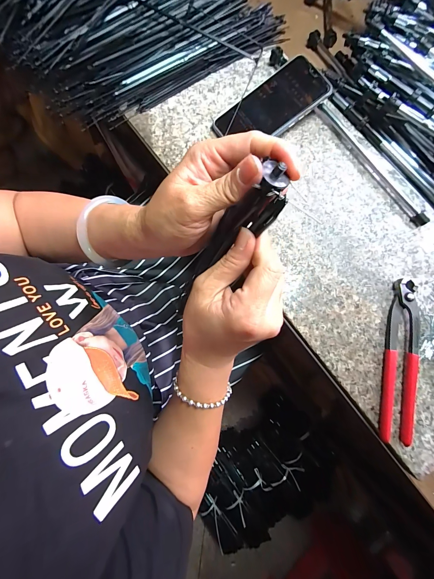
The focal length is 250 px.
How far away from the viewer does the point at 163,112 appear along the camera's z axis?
377 mm

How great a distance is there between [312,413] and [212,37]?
3.531 ft

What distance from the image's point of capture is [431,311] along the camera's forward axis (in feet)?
1.088

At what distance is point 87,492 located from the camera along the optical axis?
171 mm

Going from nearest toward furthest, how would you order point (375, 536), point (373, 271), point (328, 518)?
1. point (373, 271)
2. point (375, 536)
3. point (328, 518)

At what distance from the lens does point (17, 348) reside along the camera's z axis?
0.569 feet

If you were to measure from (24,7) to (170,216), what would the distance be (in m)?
0.432

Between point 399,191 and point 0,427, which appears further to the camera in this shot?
point 399,191

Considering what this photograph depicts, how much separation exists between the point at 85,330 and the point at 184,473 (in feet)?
0.559

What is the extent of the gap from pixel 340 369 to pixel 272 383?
0.769 metres

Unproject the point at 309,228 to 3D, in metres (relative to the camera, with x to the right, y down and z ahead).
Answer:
(0.128, -0.084, 0.349)

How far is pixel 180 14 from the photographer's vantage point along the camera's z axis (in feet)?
1.191

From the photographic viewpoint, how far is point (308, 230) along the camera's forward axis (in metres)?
0.348

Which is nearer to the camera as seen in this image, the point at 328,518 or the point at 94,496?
the point at 94,496

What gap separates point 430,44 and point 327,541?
1.432m

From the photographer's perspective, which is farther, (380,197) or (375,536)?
(375,536)

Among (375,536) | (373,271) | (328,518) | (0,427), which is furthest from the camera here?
(328,518)

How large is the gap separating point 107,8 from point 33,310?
437 mm

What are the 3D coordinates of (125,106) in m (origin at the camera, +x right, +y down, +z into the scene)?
(-0.134, -0.268, 0.372)

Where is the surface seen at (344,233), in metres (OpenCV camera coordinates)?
(0.175, -0.078, 0.349)

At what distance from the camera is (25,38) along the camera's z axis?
1.144 ft

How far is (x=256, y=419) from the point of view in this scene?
1021 millimetres

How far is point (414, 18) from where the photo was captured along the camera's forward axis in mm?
333
